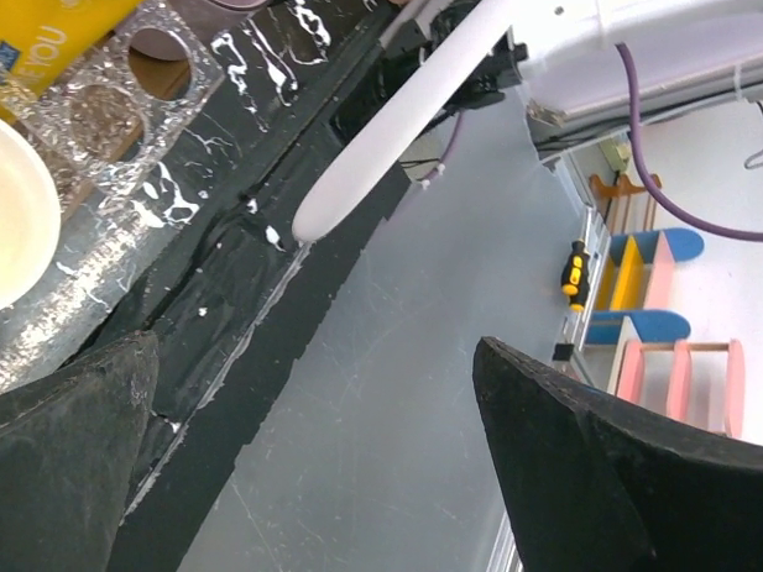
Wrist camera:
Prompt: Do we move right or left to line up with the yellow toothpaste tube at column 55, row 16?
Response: Left.

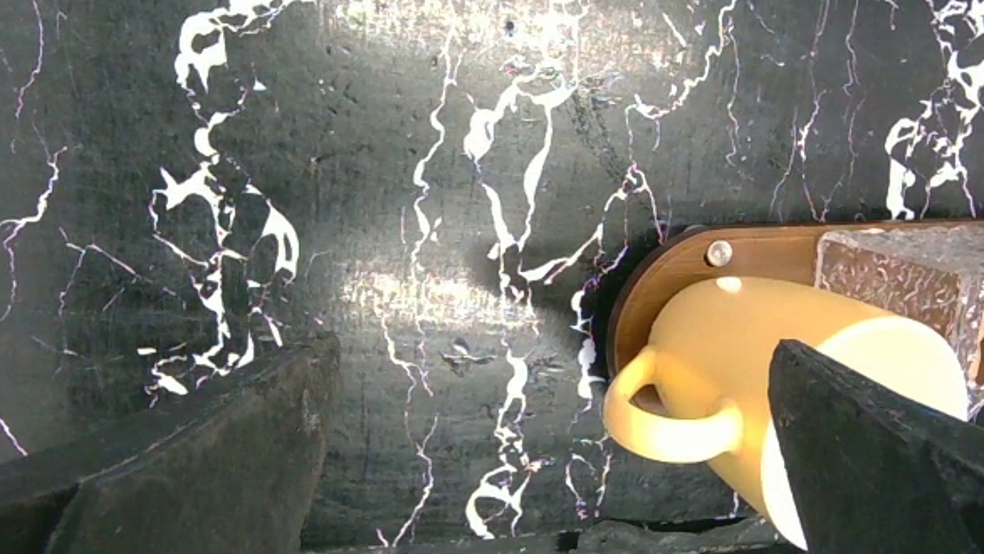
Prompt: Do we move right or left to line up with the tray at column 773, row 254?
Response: Right.

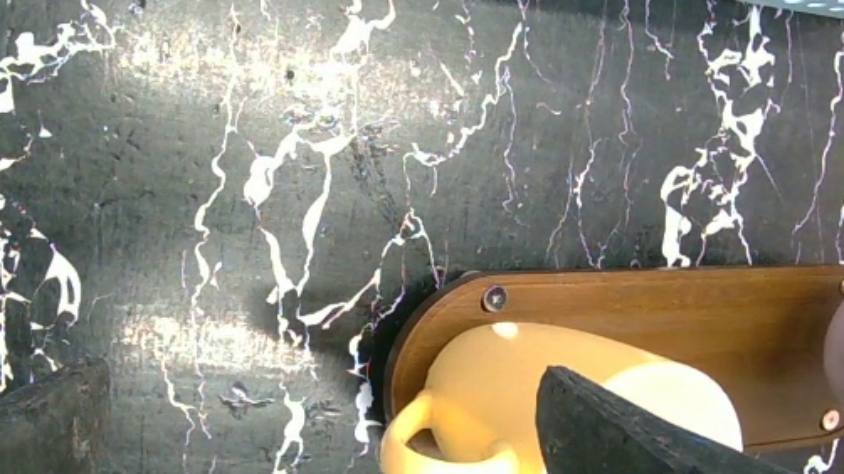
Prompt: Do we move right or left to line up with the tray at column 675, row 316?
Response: Right.

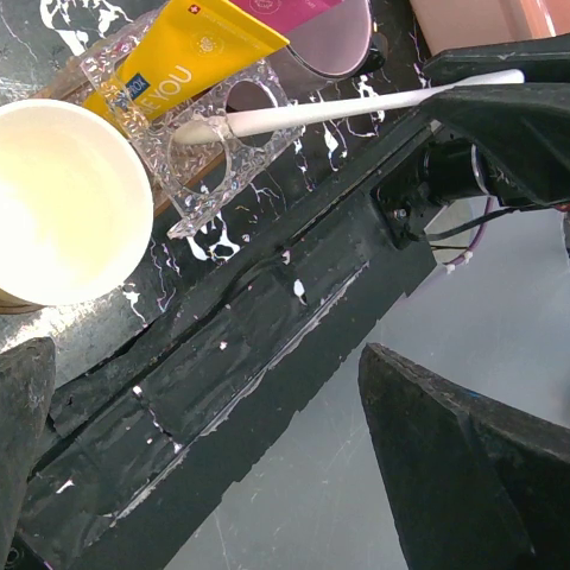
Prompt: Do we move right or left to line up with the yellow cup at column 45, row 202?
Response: Left.

